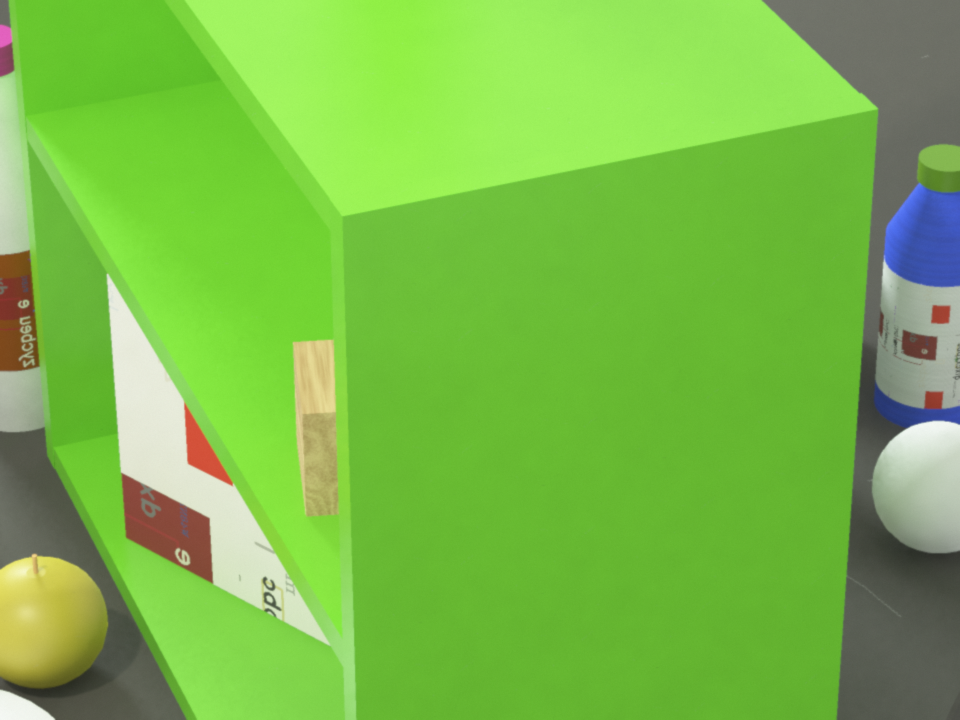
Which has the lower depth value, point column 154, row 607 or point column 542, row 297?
point column 542, row 297

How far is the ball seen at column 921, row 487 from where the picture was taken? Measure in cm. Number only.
176

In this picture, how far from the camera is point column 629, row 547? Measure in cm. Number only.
139

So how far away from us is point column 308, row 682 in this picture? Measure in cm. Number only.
169

